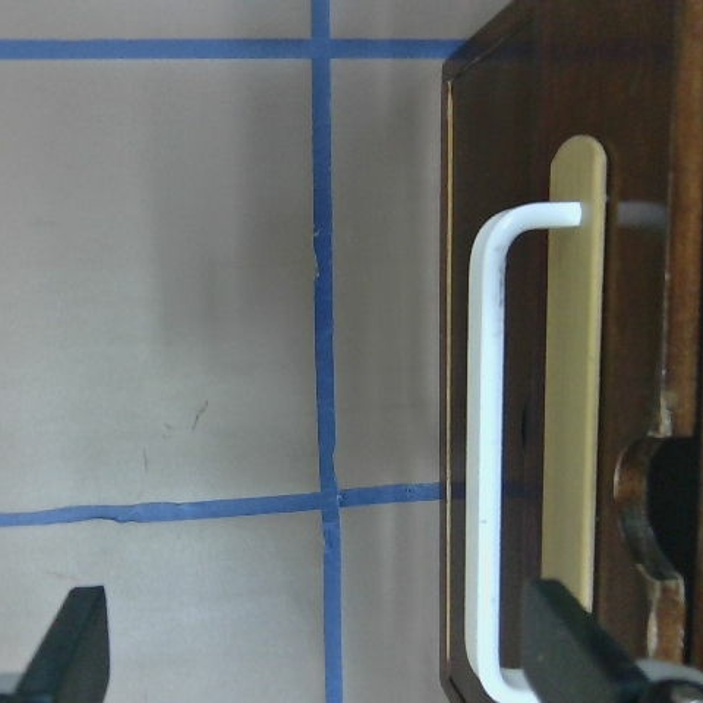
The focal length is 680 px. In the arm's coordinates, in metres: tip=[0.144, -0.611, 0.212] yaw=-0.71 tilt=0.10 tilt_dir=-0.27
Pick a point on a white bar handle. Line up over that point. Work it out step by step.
White bar handle: pixel (481, 504)
Going straight down, the gripper lands at: (249, 433)
Offset right in the picture: about 0.065 m
Offset up in the picture: about 0.003 m
Picture right, in the arm's axes = (cos(yaw), sin(yaw)) = (cos(-0.71), sin(-0.71)) = (0.758, -0.652)
Picture up, in the arm's axes = (-sin(yaw), cos(yaw)) = (0.652, 0.758)
Move = offset right * picture right + offset up * picture up = 0.065 * (0.758, -0.652) + 0.003 * (0.652, 0.758) = (0.051, -0.040) m
New position = tip + move = (0.144, -0.611) + (0.051, -0.040) = (0.195, -0.651) m
Length of the move = sqrt(0.051^2 + (-0.040)^2) = 0.065 m
Lined up to begin with (within 0.02 m)? 0.065 >= 0.02, so no
